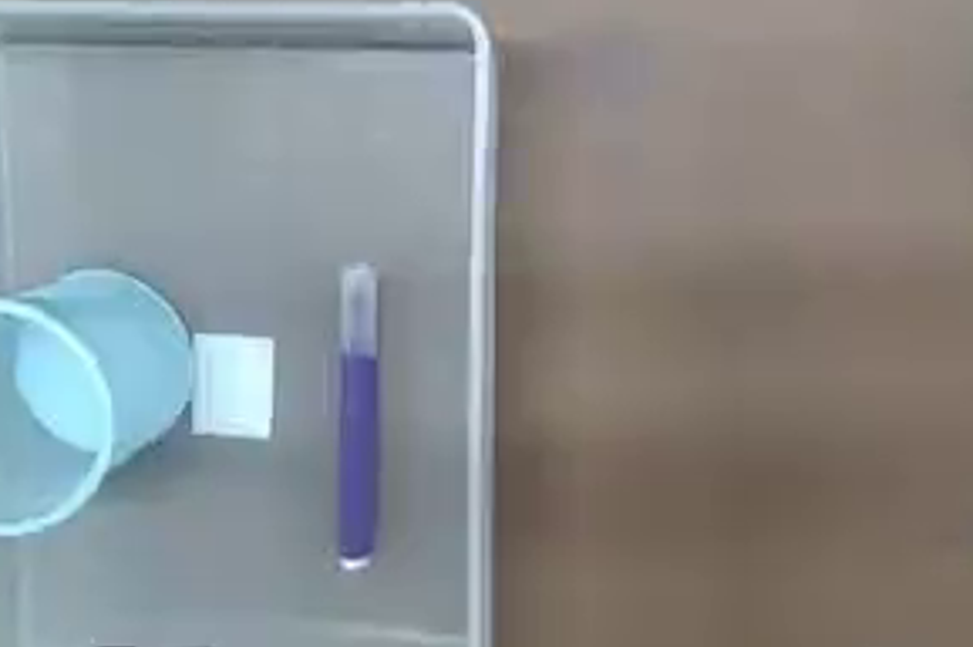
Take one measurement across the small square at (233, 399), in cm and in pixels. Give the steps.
Actual size ≈ 4.5 cm
Endpoints: (233, 335), (233, 436)
Apparent size = 436 - 335 = 101 px
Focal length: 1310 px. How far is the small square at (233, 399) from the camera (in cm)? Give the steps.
Distance = focal length × actual size / apparent size = 1310 × 4.5 / 101 = 58.4 cm
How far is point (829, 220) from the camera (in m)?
0.558
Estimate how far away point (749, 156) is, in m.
0.556
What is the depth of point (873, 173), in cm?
55.5
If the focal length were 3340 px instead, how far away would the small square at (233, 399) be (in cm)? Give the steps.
Distance = focal length × actual size / apparent size = 3340 × 4.5 / 101 = 148.8 cm
